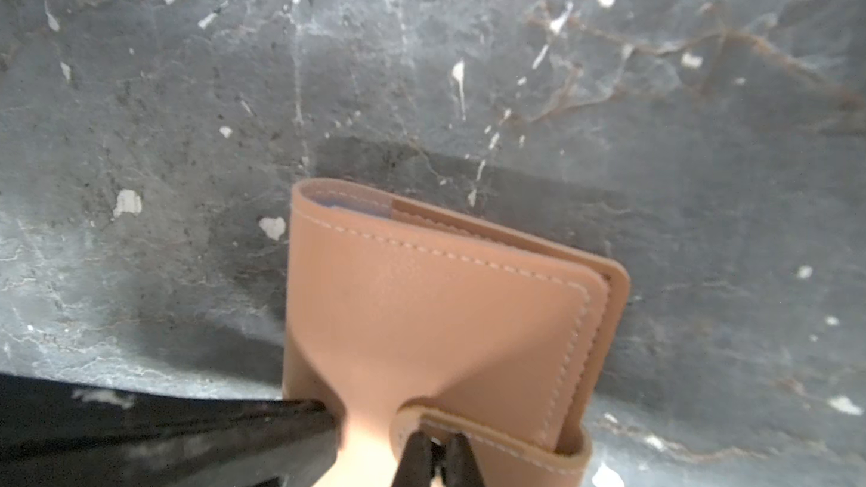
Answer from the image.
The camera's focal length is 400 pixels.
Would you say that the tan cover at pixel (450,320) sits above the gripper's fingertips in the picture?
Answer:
Yes.
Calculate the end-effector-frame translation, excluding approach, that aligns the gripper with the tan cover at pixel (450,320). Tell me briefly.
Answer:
0.3 centimetres to the right and 3.1 centimetres up, roughly.
